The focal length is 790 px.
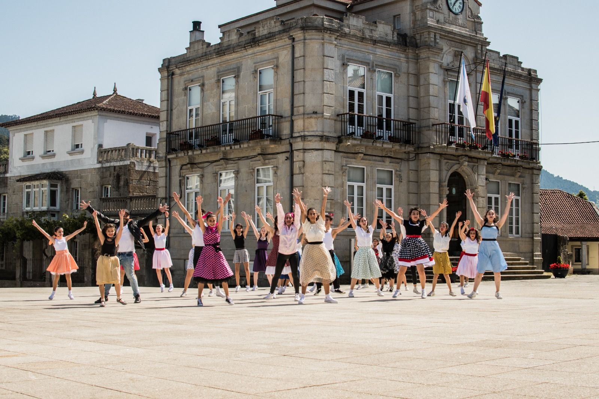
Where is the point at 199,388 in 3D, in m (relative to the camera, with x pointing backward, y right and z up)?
(-6.49, -0.82, -1.54)

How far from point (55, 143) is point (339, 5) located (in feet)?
67.3

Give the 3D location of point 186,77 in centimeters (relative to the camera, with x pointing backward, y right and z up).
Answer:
(-3472, -495, 532)

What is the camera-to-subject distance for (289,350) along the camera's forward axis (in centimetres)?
862

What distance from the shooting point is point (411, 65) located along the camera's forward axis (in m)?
31.8

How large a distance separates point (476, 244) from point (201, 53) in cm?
1840

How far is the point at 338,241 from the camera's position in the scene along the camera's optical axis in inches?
1157

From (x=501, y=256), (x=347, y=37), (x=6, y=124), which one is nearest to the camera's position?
(x=501, y=256)

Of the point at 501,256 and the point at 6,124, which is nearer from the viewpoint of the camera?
the point at 501,256

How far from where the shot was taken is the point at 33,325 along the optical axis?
1156 centimetres

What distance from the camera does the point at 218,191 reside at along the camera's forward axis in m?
32.7

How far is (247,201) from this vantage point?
31.3 metres

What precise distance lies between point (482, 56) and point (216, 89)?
1137 centimetres

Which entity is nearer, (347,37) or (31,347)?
(31,347)

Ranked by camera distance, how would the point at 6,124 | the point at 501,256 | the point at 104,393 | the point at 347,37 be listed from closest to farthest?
1. the point at 104,393
2. the point at 501,256
3. the point at 347,37
4. the point at 6,124

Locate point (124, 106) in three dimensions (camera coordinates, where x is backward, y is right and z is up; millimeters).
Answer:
(-45094, -9912, 5259)

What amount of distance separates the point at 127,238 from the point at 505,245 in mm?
21475

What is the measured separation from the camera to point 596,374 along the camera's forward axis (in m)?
7.09

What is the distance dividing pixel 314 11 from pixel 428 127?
669 cm

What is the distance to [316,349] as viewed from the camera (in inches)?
341

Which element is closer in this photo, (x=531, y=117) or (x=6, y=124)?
(x=531, y=117)

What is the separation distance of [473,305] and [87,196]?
101ft

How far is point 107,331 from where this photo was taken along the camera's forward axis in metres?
10.7
